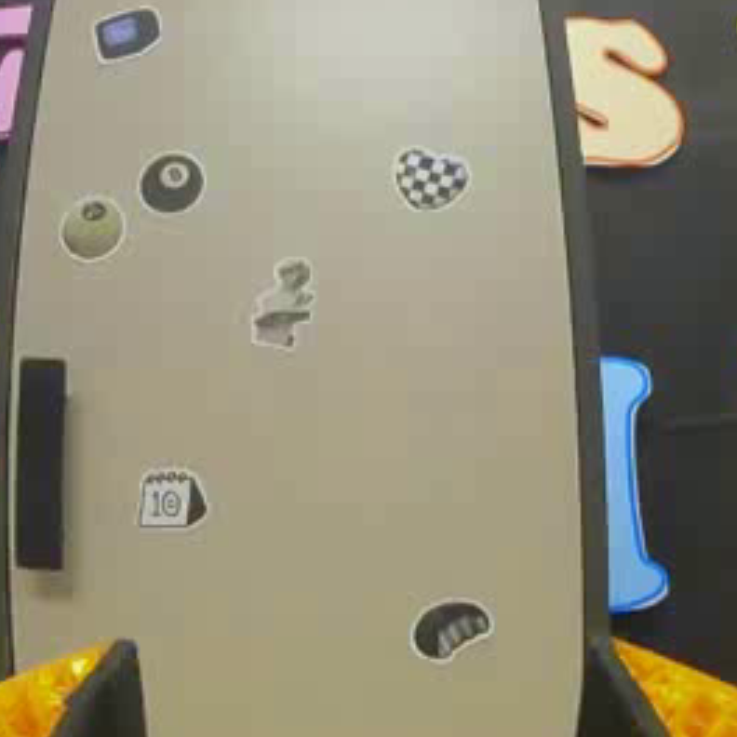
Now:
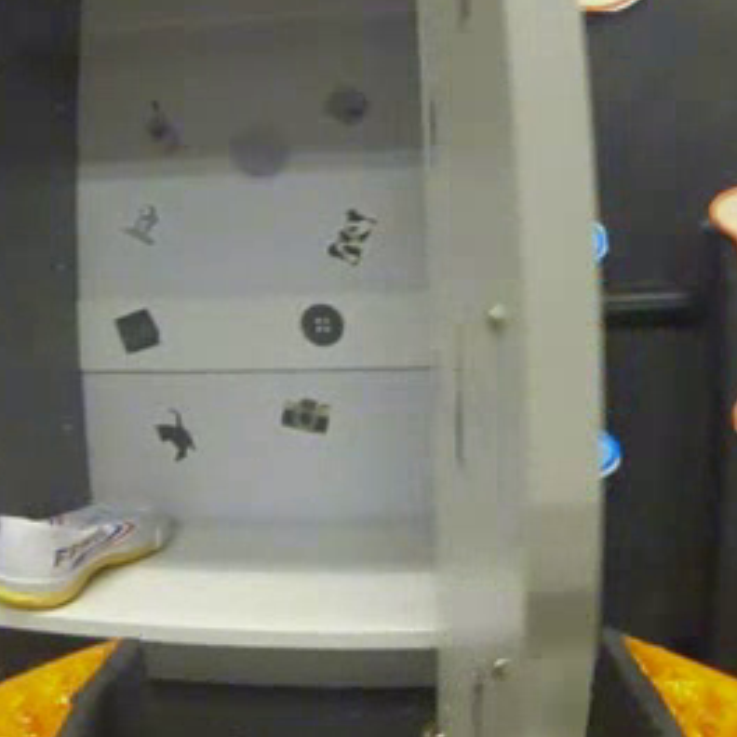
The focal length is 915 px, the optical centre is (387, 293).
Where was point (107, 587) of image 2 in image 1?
hidden
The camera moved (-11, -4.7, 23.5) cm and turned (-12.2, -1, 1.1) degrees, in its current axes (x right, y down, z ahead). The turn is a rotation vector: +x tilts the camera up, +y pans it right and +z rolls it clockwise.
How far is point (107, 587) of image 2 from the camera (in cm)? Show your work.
Match in image 1: hidden, so can't triangulate
Depth by eye ≈ 59.1 cm
